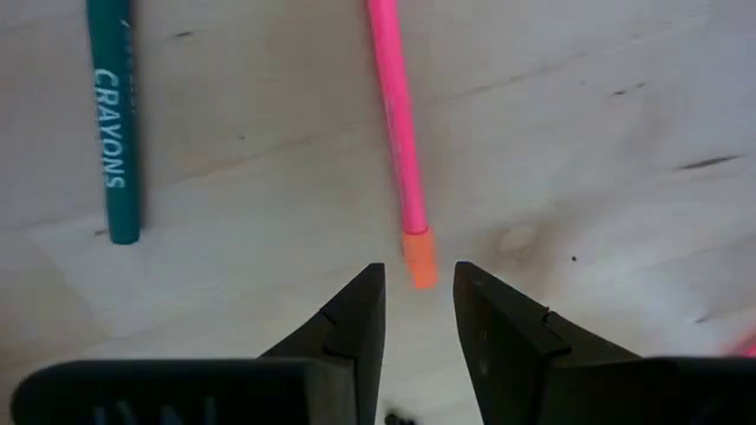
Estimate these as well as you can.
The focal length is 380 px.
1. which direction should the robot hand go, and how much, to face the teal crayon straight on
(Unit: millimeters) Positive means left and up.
+80, +46
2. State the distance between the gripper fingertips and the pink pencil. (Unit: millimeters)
49
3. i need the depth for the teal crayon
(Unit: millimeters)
99
